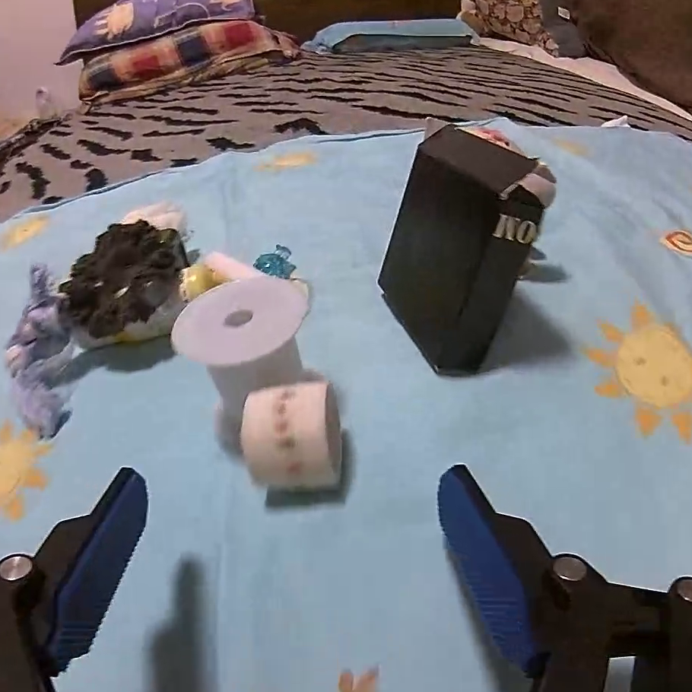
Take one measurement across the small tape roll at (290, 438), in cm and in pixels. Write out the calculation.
Real size ≈ 3.3 cm
Opposite edges: (287, 385), (293, 491)
Size in pixels = √((293 − 287)² + (491 − 385)²) = 106 px
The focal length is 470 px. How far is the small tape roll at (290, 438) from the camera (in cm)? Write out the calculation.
Distance from the camera = focal length × real size ÷ size in pixels = 470 × 3.3 ÷ 106 = 14.6 cm
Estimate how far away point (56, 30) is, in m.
1.375
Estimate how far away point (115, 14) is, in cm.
113.1
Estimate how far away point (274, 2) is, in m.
1.369
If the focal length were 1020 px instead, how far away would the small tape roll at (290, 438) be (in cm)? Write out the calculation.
Distance from the camera = focal length × real size ÷ size in pixels = 1020 × 3.3 ÷ 106 = 31.8 cm
